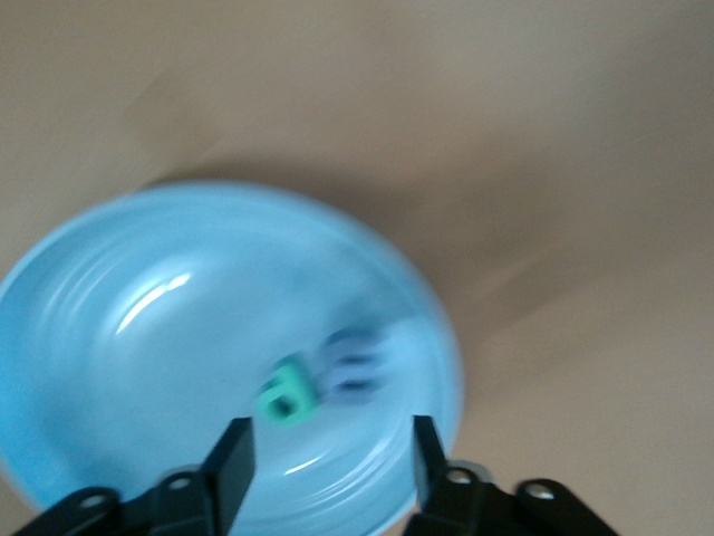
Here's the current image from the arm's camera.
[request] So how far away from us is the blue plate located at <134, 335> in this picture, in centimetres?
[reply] 19.0 cm
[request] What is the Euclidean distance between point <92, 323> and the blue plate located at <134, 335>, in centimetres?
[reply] 1.8 cm
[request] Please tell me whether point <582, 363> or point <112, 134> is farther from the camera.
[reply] point <582, 363>
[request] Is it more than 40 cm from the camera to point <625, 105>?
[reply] no
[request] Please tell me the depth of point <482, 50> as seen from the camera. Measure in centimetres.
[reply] 16.4 cm
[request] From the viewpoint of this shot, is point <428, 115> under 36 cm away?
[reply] yes
